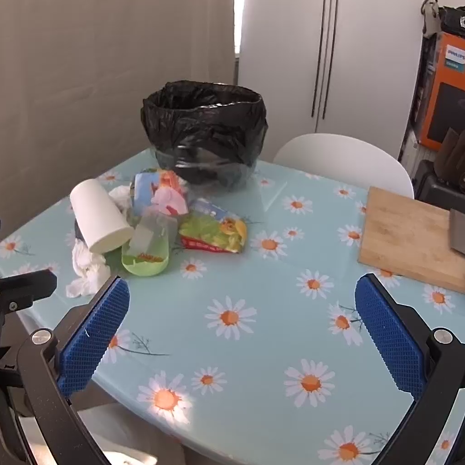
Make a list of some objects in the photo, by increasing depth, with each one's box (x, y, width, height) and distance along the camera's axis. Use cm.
1. white paper cup: [70, 179, 64, 75], 32.2 cm
2. crumpled white tissue: [66, 239, 45, 59], 34.1 cm
3. green plastic container: [121, 233, 49, 44], 37.4 cm
4. colorful snack bag: [133, 170, 56, 47], 42.4 cm
5. crumpled white tissue: [108, 186, 24, 31], 43.4 cm
6. colorful snack bag: [179, 199, 68, 54], 43.5 cm
7. black trash bag: [141, 81, 127, 107], 45.7 cm
8. white chair: [274, 133, 139, 65], 70.4 cm

